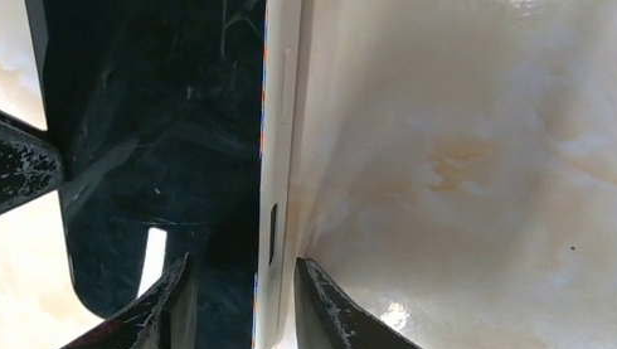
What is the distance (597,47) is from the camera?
10.1 cm

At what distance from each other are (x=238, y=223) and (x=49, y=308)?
0.137 meters

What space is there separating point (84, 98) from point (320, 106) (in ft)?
0.213

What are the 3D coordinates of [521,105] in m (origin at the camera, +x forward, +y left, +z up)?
(0.110, -0.041, 0.013)

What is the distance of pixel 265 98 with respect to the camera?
0.124m

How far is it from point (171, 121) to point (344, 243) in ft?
0.177

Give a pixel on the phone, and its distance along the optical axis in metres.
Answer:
[156,78], 0.132 metres

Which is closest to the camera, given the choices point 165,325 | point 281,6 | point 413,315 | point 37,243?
point 165,325

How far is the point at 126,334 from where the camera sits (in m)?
0.087

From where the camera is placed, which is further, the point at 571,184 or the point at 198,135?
the point at 198,135

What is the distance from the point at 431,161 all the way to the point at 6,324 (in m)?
0.233

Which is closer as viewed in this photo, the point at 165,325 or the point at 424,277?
the point at 165,325

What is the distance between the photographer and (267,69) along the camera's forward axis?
0.122 metres

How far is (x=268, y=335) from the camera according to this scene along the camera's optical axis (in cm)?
15.8

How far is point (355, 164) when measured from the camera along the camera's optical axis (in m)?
0.132

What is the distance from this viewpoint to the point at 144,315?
0.316 feet

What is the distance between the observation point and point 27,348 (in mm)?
253

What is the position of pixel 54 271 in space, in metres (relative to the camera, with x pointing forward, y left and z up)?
(0.214, 0.104, -0.040)
